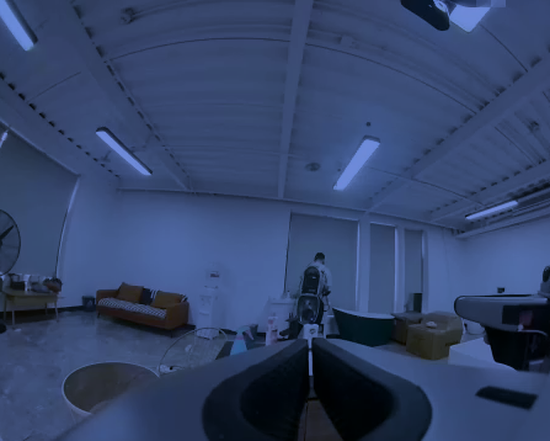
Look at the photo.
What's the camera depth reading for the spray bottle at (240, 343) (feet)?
2.4 feet.
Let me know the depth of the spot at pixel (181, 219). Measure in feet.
12.1 feet.
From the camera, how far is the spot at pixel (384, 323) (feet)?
8.6 feet.
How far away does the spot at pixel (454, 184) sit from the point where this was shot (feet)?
7.5 feet.
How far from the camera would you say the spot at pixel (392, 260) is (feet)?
11.8 feet.
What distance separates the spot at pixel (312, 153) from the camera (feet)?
8.2 feet.
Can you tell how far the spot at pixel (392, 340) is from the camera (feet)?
8.8 feet.
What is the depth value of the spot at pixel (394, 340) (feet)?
8.8 feet.
